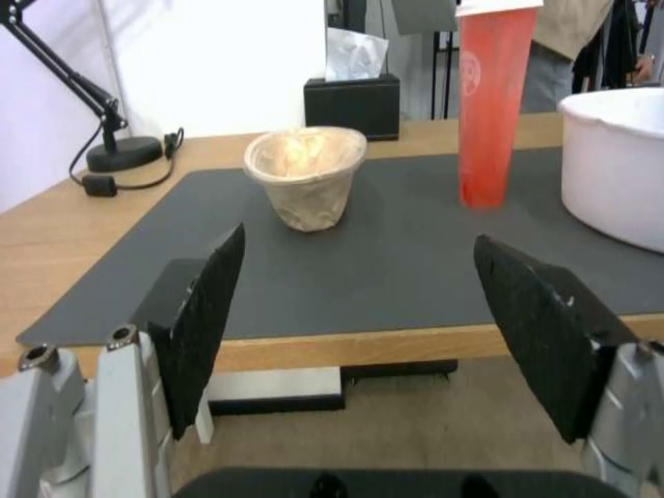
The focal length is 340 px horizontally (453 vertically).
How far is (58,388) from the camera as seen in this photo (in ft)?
0.245

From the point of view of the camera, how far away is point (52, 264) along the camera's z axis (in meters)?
0.391

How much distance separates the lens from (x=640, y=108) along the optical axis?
425 mm

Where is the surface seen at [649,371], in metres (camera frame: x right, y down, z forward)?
(0.068, 0.019, 0.070)

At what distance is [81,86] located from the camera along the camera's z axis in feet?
2.176

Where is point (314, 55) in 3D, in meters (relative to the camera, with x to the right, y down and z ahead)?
(-0.040, -0.356, 0.816)

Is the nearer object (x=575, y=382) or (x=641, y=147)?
(x=575, y=382)

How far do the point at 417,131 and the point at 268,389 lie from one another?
87.3cm

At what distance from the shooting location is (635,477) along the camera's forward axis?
0.075 meters

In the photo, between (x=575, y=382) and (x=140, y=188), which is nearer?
(x=575, y=382)

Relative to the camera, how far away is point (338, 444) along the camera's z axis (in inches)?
45.69

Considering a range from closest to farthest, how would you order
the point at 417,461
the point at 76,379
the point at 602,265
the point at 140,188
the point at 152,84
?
the point at 76,379 < the point at 602,265 < the point at 140,188 < the point at 152,84 < the point at 417,461

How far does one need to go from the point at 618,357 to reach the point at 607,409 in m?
0.010

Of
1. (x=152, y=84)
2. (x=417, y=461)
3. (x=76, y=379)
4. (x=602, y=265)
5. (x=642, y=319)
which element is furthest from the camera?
(x=417, y=461)

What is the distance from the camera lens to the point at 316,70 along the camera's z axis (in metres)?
0.826

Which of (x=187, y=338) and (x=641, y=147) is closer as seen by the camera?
(x=187, y=338)

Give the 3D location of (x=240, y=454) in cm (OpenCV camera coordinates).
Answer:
(-31.3, 53.1, 115.6)

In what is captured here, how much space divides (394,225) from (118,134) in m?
0.802

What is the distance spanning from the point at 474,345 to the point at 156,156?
69.5 centimetres

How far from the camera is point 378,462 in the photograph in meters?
1.102

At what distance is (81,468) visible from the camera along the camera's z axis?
3.05 inches

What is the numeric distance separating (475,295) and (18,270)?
19.75 inches
